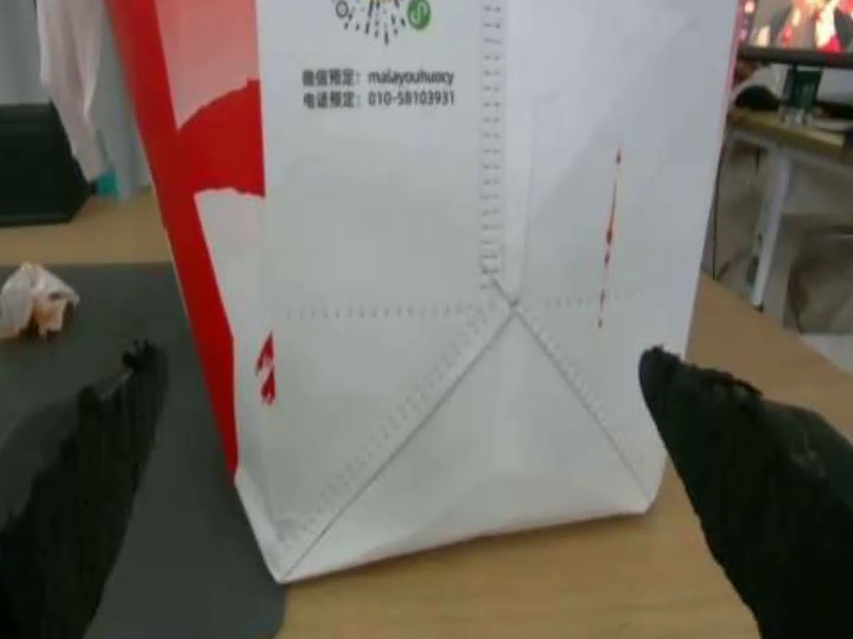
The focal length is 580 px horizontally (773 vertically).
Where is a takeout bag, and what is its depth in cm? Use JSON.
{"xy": [433, 149], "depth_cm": 21.9}
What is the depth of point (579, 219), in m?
0.235
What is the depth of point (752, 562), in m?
0.094
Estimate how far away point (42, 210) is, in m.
0.681
